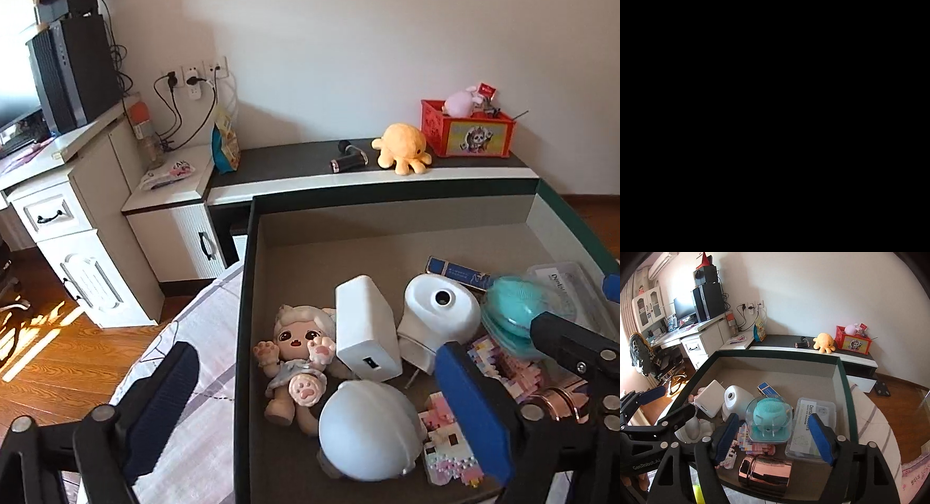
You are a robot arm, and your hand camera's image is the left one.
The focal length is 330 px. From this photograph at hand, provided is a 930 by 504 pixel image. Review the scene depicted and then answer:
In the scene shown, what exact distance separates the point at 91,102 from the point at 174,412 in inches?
43.71

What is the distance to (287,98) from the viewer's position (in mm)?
1134

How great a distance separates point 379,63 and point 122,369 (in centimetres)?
147.8

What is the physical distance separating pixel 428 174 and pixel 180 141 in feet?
3.085

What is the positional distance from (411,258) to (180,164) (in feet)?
3.303

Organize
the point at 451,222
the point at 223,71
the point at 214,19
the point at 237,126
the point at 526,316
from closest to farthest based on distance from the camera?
the point at 526,316 < the point at 451,222 < the point at 214,19 < the point at 223,71 < the point at 237,126

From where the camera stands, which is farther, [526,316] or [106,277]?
[106,277]

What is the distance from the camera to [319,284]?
25.5 cm

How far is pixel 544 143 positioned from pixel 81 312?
237.3 cm

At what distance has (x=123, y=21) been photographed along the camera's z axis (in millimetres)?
838

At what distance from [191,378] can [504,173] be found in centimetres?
121.2

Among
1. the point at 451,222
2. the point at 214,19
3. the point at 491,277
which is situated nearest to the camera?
the point at 491,277

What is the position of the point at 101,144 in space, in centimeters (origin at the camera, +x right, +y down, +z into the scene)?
(-65.1, -33.6, 82.6)

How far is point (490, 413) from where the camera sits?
67 millimetres

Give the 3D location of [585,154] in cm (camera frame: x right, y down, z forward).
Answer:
(158.6, -56.9, 130.0)

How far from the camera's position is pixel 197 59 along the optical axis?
0.996 meters

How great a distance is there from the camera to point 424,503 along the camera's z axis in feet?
0.415

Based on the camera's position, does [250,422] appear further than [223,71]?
No

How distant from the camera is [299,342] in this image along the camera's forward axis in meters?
0.177

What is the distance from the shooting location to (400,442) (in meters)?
0.109

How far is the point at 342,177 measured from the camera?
100.2cm

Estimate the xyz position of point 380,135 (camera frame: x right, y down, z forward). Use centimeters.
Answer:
(29.0, -47.9, 125.4)

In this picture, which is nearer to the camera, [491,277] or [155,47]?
[491,277]
